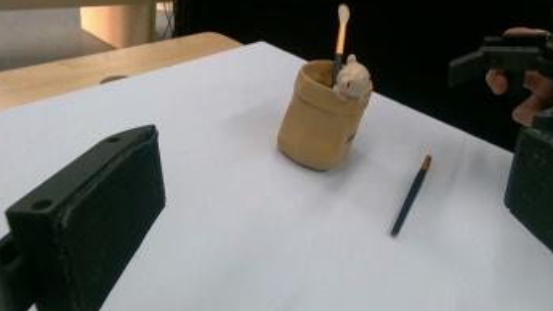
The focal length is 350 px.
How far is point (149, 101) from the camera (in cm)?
34.6
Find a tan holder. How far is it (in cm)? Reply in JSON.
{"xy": [319, 122], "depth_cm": 29.6}
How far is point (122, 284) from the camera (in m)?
0.189
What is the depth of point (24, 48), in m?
1.731
